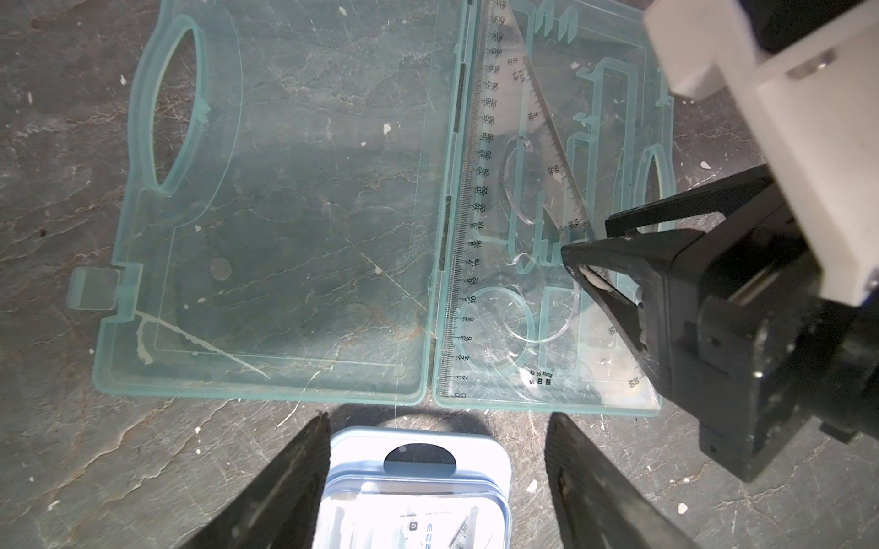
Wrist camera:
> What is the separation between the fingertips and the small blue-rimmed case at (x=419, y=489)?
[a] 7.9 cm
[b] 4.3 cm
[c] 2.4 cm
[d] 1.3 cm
a
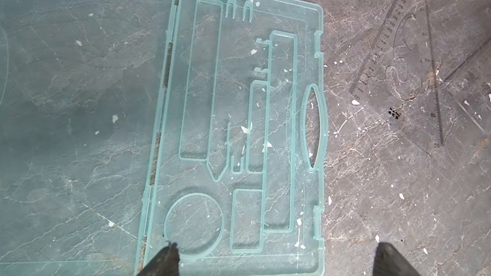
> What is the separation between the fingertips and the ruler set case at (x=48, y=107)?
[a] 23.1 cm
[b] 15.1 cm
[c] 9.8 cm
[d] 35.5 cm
a
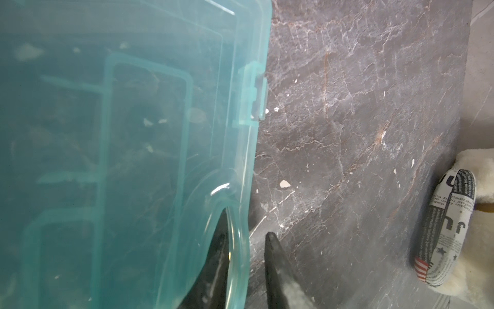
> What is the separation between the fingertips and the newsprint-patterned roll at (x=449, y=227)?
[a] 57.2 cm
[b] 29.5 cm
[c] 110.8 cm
b
